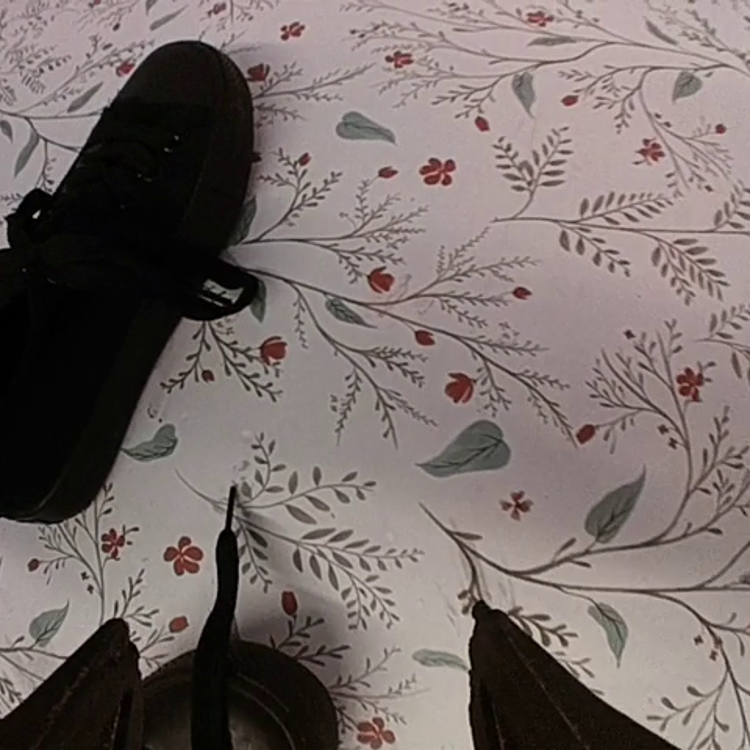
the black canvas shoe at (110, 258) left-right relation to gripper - left
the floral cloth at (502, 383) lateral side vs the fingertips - right
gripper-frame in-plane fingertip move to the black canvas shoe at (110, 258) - left 6.9 cm and up 4.6 cm
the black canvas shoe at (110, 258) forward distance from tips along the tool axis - 12.2 cm
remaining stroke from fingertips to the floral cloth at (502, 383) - 11.0 cm
